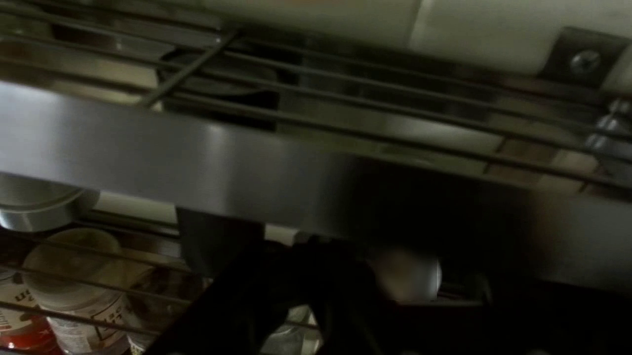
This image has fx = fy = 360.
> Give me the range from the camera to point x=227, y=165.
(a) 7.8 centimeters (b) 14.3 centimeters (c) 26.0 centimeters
(a)
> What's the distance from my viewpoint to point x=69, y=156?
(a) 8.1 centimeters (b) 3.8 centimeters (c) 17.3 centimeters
(a)
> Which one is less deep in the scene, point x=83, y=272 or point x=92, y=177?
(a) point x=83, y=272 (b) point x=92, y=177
(b)
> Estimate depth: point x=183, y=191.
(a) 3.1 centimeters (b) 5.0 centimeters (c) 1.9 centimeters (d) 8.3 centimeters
(d)
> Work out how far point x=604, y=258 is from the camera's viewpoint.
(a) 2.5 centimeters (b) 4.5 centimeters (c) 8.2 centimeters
(c)
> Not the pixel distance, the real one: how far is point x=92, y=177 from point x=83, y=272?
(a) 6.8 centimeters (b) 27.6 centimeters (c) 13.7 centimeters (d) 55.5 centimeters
(c)
